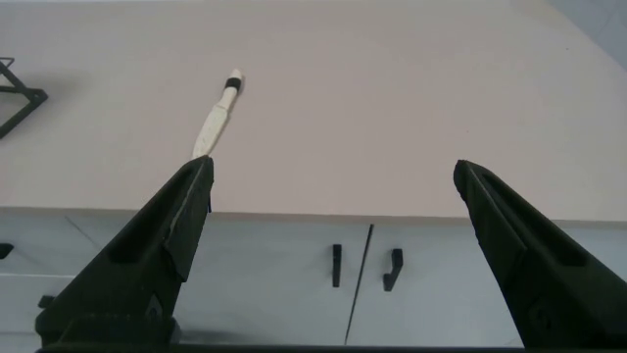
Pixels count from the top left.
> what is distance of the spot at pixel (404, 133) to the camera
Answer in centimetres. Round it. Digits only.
45
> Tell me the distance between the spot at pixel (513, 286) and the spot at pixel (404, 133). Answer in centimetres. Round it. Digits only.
37
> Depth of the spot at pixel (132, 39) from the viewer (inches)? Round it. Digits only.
25
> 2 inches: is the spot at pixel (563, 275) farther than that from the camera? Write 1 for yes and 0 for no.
1
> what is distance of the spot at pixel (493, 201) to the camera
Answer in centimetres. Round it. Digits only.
10
